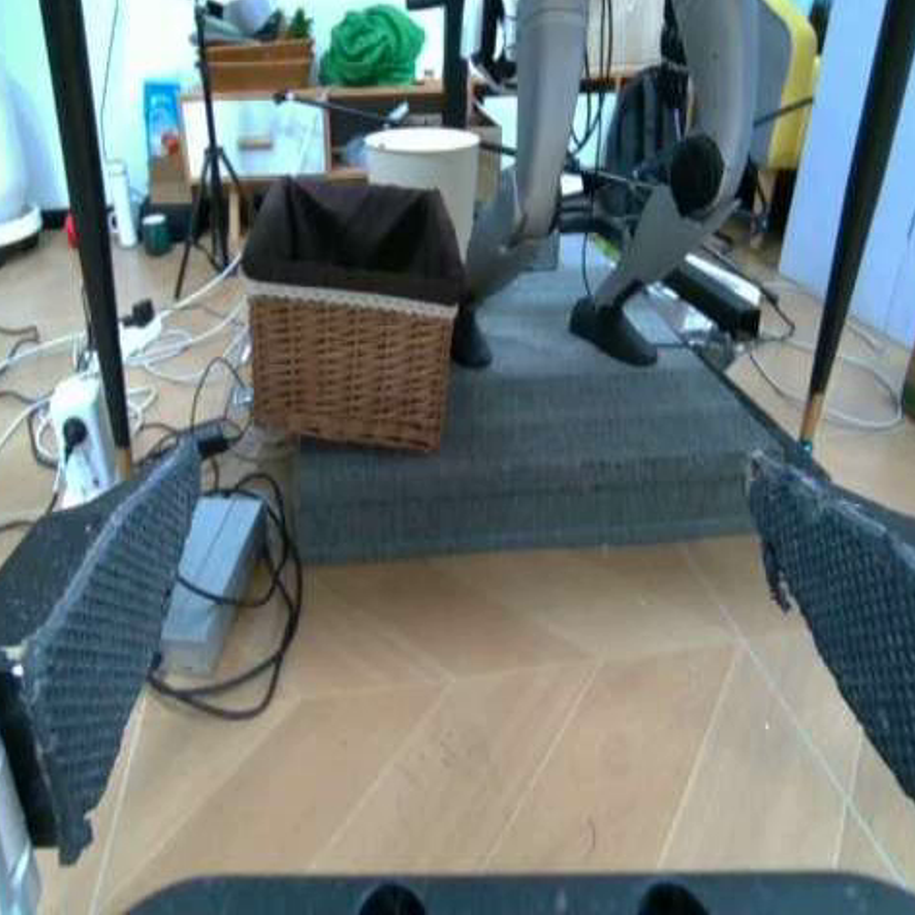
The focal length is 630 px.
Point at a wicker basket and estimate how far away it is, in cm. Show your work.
Location: (351, 363)
Opposite edges: (255, 354), (447, 378)
Size in pixels = sqrt((447 - 255)**2 + (378 - 354)**2) = 193 px
Actual size ~ 29.0 cm
Distance = focal length * actual size / size in pixels = 630 * 29.0 / 193 = 94.7 cm
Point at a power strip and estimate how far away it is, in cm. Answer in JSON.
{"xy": [225, 532], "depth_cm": 97.4}
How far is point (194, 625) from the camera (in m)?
0.847
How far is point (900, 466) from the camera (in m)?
1.169
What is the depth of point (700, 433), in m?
1.033
